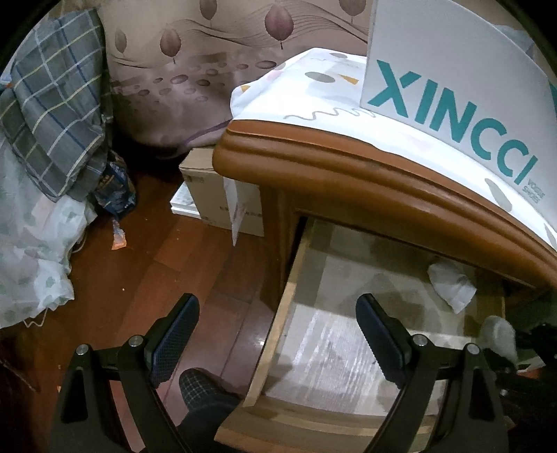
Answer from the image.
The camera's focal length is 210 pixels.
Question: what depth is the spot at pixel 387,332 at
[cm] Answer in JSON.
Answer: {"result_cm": 7.4}

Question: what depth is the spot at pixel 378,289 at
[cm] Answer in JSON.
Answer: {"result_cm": 28.7}

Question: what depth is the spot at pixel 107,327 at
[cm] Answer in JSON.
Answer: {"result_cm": 47.0}

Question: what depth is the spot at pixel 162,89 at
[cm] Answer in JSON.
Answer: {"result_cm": 42.9}

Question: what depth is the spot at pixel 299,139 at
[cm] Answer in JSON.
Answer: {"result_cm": 10.5}

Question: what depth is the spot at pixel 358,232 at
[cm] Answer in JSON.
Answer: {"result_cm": 33.4}

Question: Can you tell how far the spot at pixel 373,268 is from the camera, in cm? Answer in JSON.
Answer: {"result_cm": 30.3}

